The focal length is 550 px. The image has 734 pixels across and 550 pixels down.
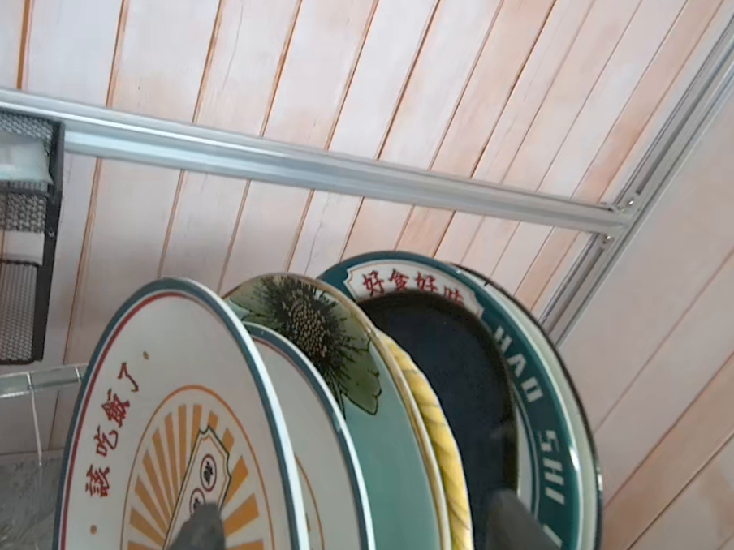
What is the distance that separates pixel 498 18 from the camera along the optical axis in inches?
22.32

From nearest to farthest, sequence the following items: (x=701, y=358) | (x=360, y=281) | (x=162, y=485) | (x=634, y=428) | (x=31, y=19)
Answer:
(x=162, y=485) → (x=360, y=281) → (x=31, y=19) → (x=701, y=358) → (x=634, y=428)

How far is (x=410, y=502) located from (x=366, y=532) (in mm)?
17

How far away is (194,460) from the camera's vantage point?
0.230 meters

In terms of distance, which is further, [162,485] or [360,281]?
[360,281]

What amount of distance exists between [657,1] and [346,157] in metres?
0.422

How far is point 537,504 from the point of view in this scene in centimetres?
26.2

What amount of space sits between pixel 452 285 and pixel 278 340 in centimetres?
9.7

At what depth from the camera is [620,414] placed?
2.782ft

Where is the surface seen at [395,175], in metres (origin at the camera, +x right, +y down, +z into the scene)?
(0.029, -0.102, 0.587)

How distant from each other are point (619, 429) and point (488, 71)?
0.548 meters

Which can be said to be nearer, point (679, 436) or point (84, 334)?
point (84, 334)

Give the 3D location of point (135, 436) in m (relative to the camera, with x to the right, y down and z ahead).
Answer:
(-0.110, 0.070, 0.265)

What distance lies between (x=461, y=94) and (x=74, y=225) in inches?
16.67

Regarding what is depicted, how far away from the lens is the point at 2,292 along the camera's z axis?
0.516 m

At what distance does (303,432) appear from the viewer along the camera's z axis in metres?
0.227

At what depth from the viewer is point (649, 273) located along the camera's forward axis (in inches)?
31.86

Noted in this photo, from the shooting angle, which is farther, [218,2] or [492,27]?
[492,27]

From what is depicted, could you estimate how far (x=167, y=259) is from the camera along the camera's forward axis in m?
0.573

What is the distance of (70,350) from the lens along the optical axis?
0.583 meters

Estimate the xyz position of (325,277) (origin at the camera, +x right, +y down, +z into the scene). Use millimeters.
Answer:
(-26, 0, 330)

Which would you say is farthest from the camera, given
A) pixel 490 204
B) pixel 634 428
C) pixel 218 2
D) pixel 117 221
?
pixel 634 428

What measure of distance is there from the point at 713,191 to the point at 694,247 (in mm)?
75
